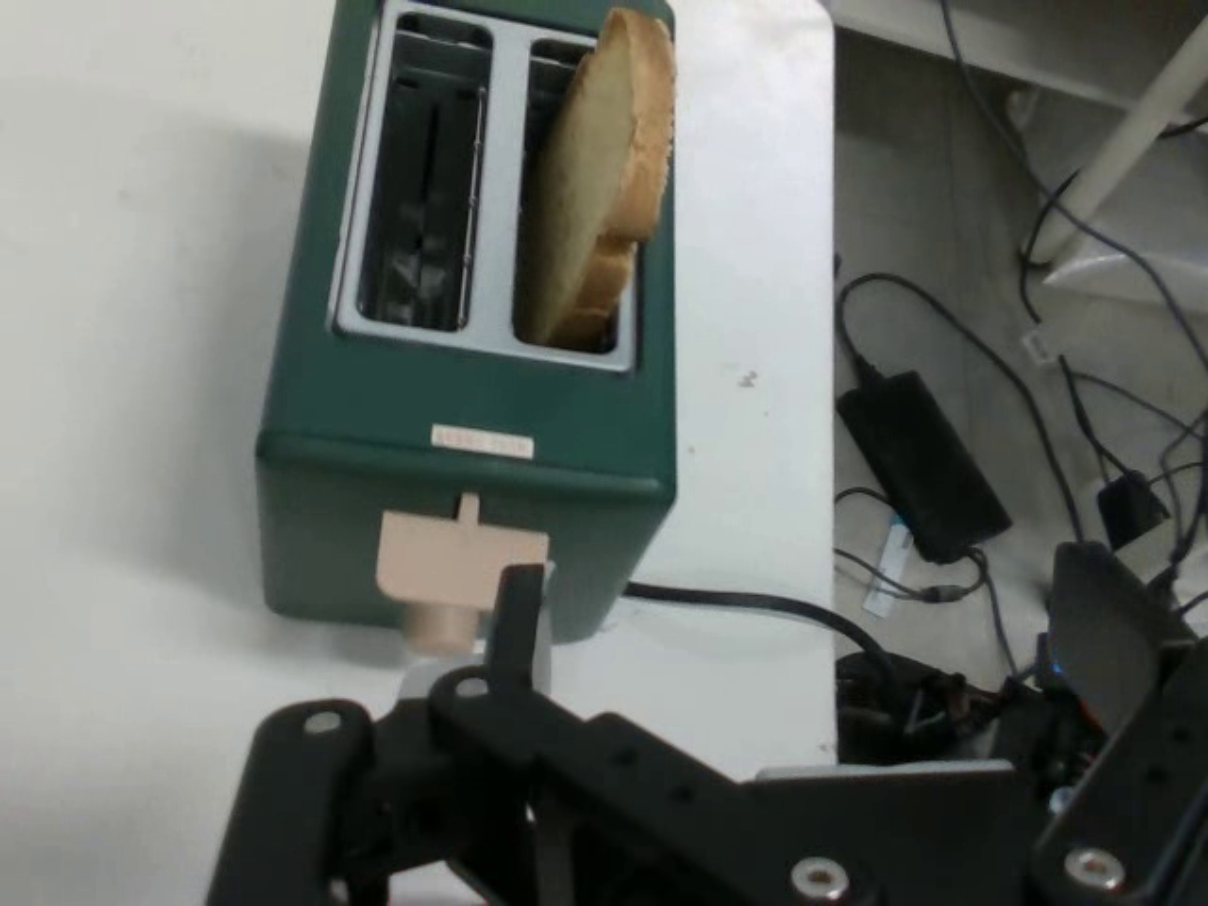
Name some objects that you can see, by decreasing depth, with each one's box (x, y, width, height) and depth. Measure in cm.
- black power adapter: [836, 370, 176, 194], 123.1 cm
- black power adapter: [1097, 472, 73, 79], 118.9 cm
- bread slice: [517, 9, 157, 340], 37.4 cm
- green toaster: [257, 0, 419, 642], 34.1 cm

